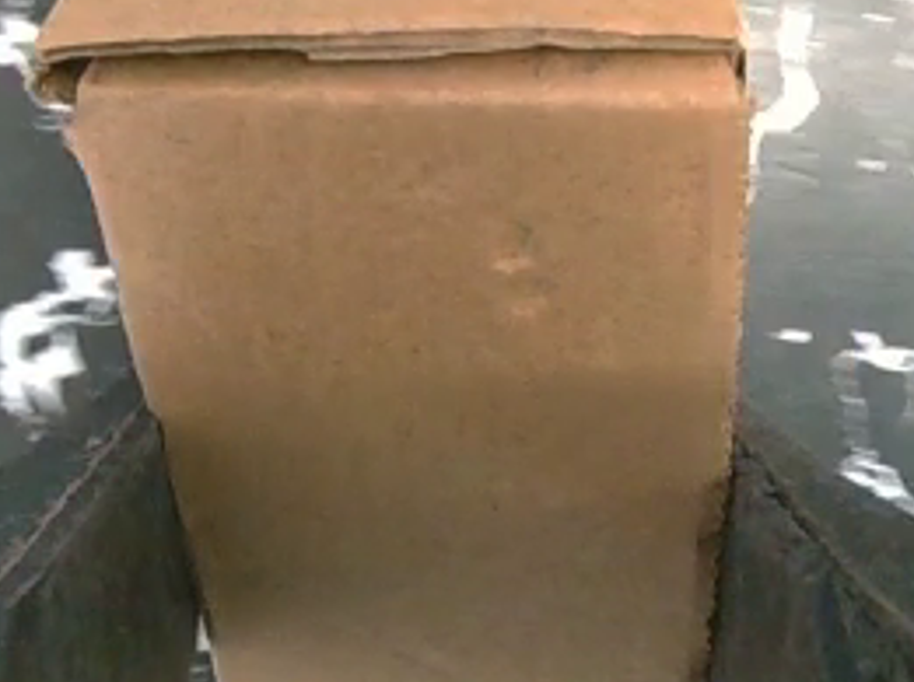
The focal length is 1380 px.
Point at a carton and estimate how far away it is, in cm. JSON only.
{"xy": [393, 29], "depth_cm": 9.7}
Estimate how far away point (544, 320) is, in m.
0.108
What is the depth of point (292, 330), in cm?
11.0
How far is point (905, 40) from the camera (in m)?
0.254
